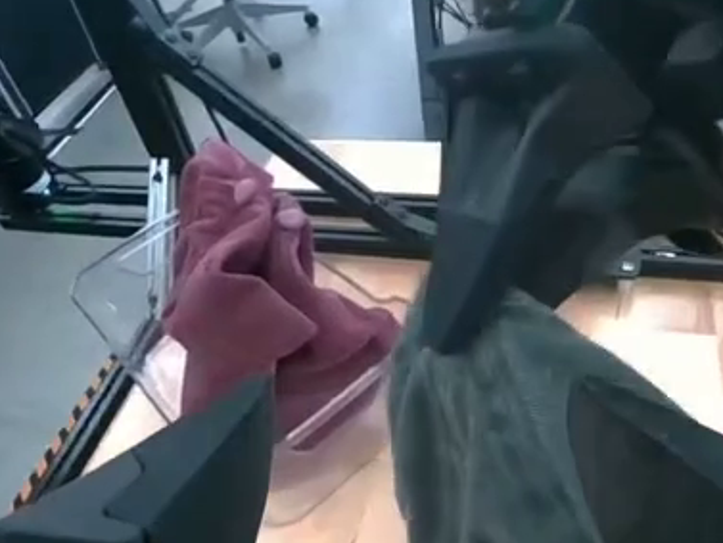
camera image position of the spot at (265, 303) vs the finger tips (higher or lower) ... higher
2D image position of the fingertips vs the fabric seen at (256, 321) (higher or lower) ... lower
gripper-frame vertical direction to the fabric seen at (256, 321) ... down
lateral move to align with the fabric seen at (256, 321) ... left by 6.9 centimetres
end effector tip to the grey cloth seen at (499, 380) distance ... 5.2 centimetres
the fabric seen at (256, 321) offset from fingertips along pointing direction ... 24.1 centimetres
